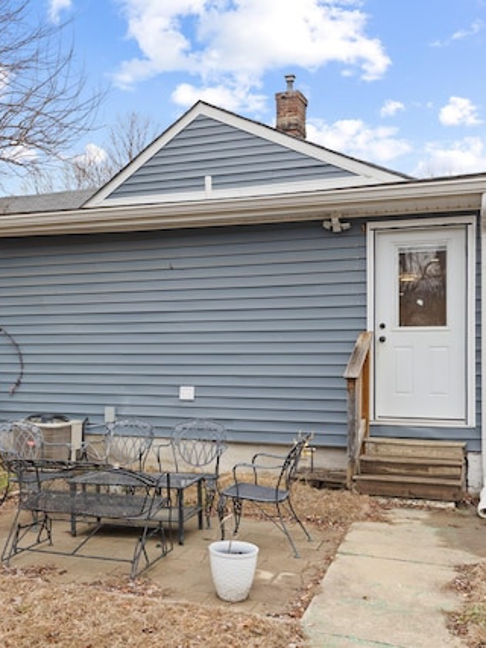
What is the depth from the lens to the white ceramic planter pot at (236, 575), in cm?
365.6
